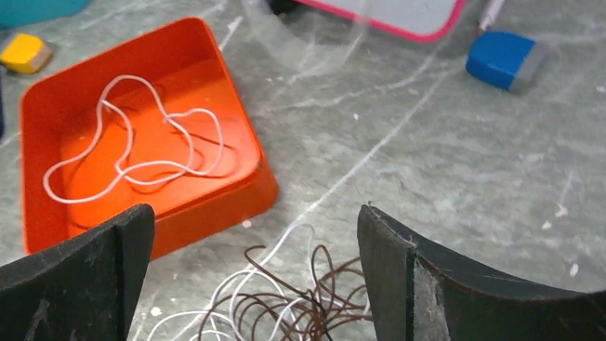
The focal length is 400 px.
(1) Does the orange tray @ (x=201, y=205) fall inside the left half of the frame?
Solution: yes
(2) If the orange tray @ (x=201, y=205) were used as a stand-in for the size of the blue eraser, would that overestimate or underestimate the size of the blue eraser?
Solution: overestimate
